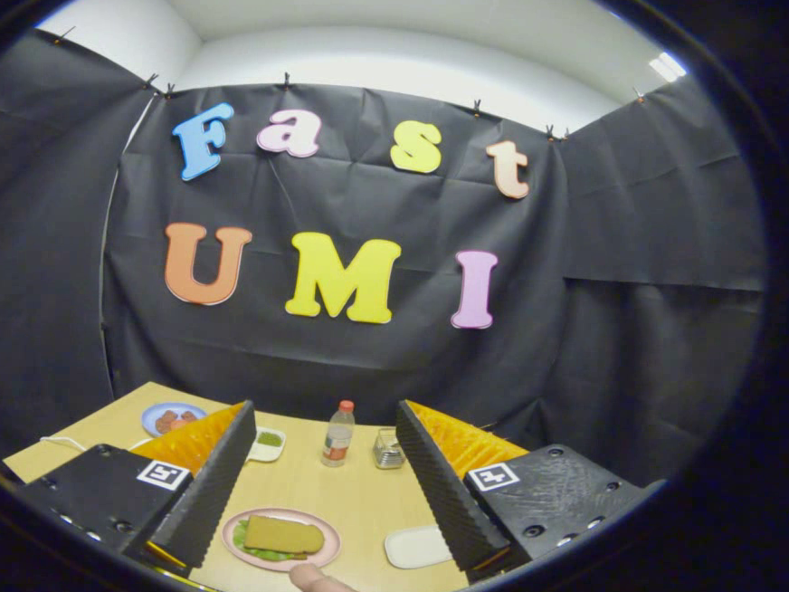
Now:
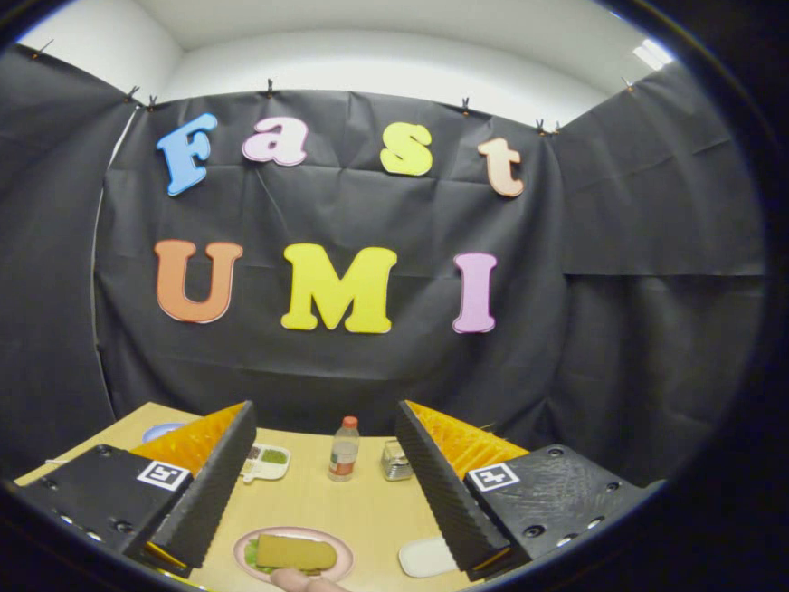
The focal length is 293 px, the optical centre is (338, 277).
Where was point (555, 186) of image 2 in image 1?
[560, 190]
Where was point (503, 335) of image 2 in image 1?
[500, 333]
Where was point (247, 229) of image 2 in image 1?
[257, 216]
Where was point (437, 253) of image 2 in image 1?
[440, 248]
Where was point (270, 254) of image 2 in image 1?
[278, 241]
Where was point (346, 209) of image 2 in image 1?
[354, 201]
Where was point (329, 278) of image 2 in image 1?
[334, 267]
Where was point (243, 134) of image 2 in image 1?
[258, 124]
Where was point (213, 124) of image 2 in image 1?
[229, 113]
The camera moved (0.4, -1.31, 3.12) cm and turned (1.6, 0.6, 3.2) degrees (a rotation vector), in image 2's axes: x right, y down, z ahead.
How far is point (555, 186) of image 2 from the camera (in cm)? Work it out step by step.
In image 1: (560, 190)
Lens distortion: too large to triangulate
Depth ≈ 88.0 cm
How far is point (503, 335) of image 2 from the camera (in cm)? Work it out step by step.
In image 1: (500, 333)
Lens distortion: too large to triangulate
Depth ≈ 90.8 cm
